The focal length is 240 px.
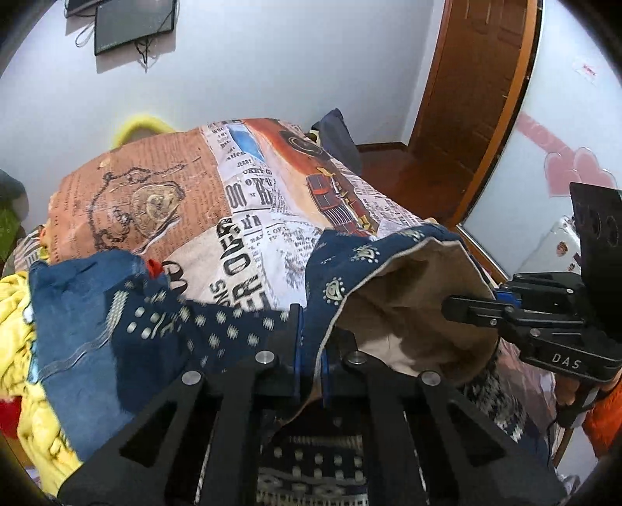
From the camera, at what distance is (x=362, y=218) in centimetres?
46.6

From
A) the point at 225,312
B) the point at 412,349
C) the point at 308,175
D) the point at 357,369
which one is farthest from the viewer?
the point at 308,175

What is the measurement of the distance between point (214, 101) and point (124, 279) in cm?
118.3

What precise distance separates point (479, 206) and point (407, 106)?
4.051ft

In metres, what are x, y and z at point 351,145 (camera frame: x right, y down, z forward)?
(0.253, -0.669, 1.409)

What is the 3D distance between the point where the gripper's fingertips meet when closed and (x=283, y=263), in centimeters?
19.4

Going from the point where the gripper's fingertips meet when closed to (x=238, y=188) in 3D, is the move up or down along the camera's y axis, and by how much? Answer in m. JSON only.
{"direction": "up", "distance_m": 0.148}

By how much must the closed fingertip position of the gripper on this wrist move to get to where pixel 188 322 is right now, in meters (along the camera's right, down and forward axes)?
(-0.115, 0.032, 0.064)

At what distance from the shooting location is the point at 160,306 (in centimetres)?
19.1

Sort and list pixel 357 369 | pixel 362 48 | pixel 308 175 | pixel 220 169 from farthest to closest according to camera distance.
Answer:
1. pixel 362 48
2. pixel 308 175
3. pixel 220 169
4. pixel 357 369

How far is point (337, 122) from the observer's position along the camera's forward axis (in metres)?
1.331

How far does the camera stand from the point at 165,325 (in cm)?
18.6

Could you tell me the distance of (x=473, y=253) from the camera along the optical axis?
115.3 centimetres

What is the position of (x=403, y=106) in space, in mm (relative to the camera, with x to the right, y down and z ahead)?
(796, -1247, 1691)

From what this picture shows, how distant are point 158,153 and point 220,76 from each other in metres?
0.802

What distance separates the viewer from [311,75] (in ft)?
3.803

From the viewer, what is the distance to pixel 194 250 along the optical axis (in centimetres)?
36.2

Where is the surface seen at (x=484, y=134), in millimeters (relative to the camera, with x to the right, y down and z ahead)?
(1276, -858, 1256)

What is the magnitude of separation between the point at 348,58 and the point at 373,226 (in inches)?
55.04

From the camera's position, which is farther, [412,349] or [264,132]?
[264,132]

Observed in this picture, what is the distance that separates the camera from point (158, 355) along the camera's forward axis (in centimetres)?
16.3

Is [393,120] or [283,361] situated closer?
[283,361]

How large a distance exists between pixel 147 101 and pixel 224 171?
0.916 m

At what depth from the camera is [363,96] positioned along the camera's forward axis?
144.5 centimetres

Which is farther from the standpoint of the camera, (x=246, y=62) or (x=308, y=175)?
(x=246, y=62)

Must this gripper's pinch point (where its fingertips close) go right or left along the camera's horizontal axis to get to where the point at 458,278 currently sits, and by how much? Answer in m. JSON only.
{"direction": "right", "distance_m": 0.093}

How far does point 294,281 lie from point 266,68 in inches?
49.62
